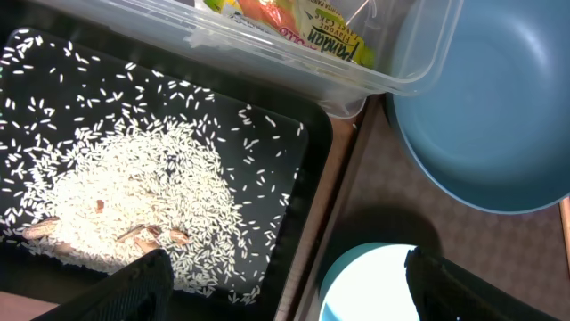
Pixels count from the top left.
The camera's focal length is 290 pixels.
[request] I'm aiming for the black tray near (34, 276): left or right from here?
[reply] Left
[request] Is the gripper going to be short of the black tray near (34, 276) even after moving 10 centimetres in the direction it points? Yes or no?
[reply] No
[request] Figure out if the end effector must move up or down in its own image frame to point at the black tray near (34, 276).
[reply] Down
